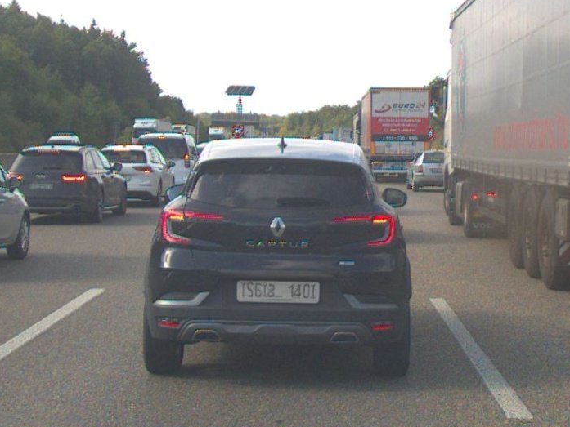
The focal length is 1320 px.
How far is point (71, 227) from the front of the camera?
24.5 meters

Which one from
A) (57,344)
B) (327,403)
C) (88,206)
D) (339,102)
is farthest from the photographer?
(339,102)

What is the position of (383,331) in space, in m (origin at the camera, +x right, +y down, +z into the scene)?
(0.63, 0.72, 8.43)

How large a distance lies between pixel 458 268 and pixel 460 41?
26.9 ft

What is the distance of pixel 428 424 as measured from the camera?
7.48m

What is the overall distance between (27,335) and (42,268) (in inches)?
233

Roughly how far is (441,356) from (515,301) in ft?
11.4

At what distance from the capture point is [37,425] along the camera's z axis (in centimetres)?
742

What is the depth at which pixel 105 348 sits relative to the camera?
10161 mm

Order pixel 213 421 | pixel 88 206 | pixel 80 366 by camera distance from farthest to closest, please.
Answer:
1. pixel 88 206
2. pixel 80 366
3. pixel 213 421

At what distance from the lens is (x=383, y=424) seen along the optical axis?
805 cm

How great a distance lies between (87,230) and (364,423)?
16.0 meters

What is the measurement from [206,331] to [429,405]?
149cm

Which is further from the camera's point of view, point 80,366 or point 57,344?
point 57,344

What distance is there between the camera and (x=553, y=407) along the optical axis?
7.89 meters

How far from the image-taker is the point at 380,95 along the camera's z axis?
56.2 meters

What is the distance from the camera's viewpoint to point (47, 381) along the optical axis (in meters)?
8.65

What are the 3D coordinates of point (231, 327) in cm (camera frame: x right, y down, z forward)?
(-33, 68, 836)

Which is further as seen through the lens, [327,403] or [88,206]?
[88,206]

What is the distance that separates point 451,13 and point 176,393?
17421 mm

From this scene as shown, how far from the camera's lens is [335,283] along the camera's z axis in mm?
8410

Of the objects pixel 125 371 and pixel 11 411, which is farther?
pixel 125 371

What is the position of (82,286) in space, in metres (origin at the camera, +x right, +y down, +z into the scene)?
(-2.18, 0.74, 14.49)
